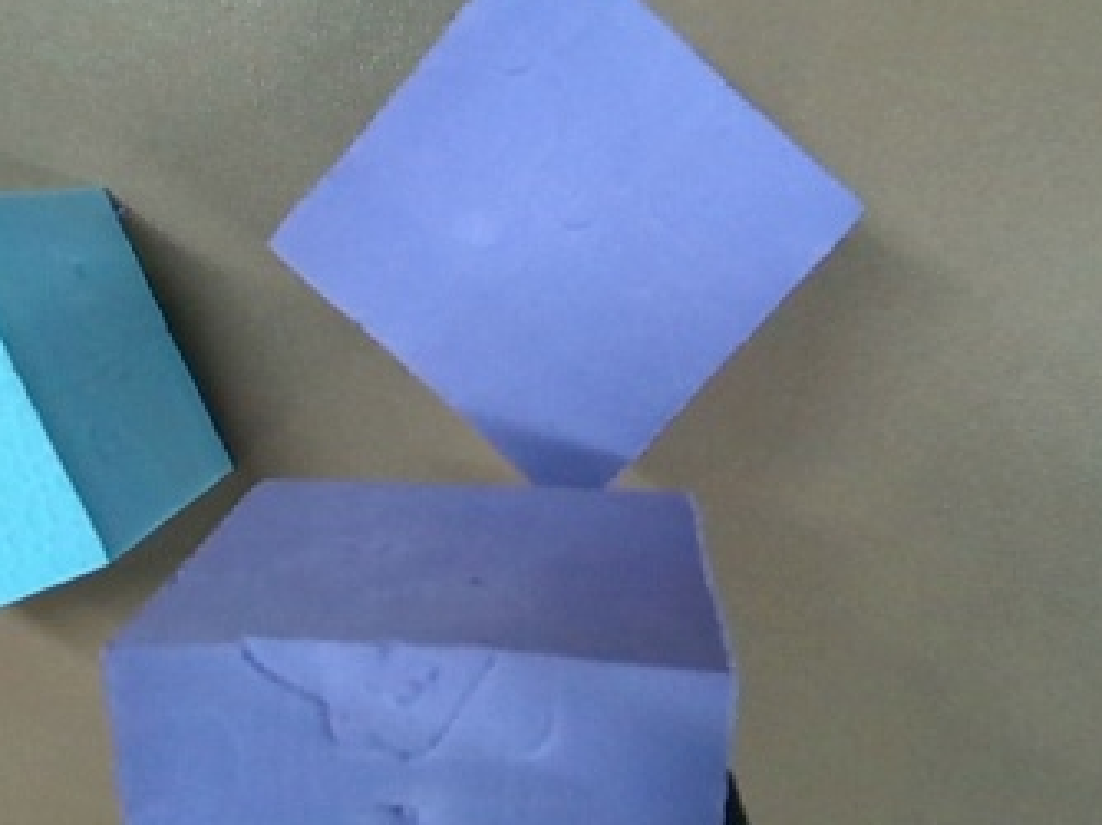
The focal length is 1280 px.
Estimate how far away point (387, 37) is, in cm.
23.5
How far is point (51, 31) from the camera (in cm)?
23.8
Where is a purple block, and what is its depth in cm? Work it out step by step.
Position in the image: (423, 721)
Endpoints: (130, 824), (720, 824)
Size in the image = 720 - 130 = 590 px
Real size ≈ 5.7 cm
Depth = focal length × real size / size in the image = 1280 × 5.7 / 590 = 12.4 cm
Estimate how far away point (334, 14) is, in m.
0.234
